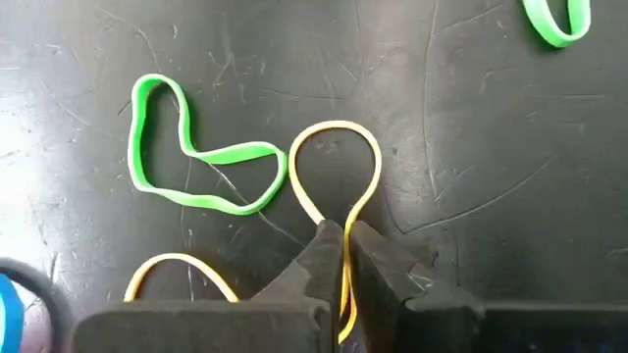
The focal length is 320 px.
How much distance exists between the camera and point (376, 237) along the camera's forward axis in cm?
9.0

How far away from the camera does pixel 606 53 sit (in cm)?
10.0

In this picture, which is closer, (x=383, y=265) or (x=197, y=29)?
(x=383, y=265)

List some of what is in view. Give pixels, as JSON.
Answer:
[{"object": "green band", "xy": [191, 147]}, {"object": "thin yellow band", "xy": [337, 172]}]

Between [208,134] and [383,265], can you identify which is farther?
[208,134]

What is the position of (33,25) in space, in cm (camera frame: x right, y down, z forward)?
(-10.7, -5.8, 11.9)

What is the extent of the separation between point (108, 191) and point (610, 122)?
171 mm

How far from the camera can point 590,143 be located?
100 mm

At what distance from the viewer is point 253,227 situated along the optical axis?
10.9 cm

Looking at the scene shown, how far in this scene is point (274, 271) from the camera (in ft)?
0.353

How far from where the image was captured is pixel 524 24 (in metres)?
0.103

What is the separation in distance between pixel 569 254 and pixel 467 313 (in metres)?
0.091

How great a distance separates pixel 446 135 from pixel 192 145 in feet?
0.284

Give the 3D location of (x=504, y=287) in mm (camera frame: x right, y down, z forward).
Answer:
(60, 35, 101)

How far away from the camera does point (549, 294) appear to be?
100mm

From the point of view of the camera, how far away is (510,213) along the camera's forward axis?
10.2 cm

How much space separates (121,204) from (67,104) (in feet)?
0.142
